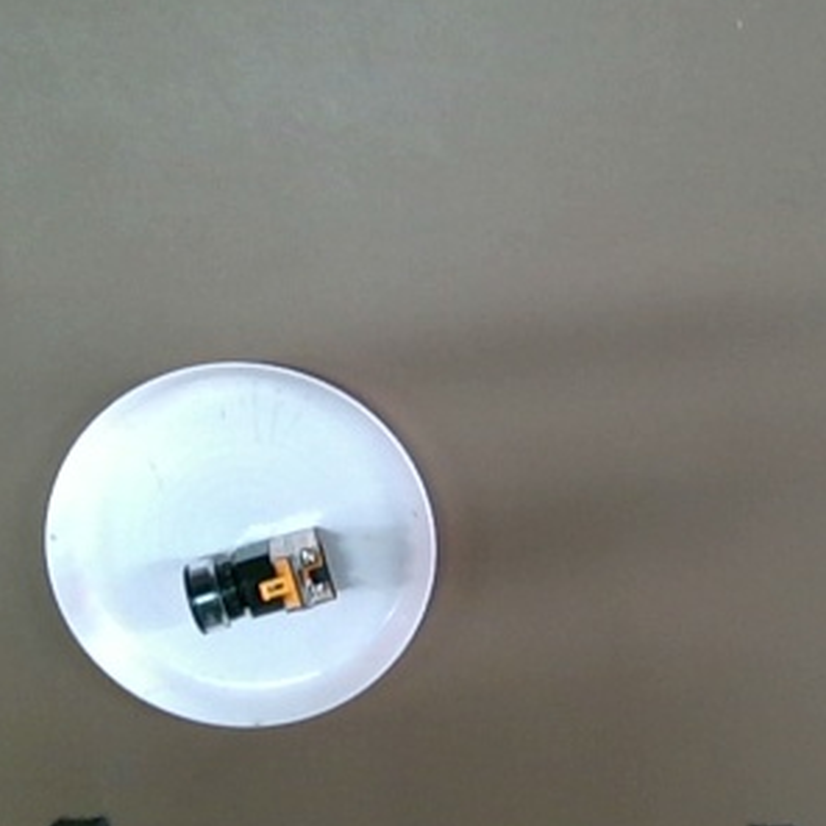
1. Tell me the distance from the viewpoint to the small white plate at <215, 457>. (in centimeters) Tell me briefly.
Maybe 52.3 centimeters.
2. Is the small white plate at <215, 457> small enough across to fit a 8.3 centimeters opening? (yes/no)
no
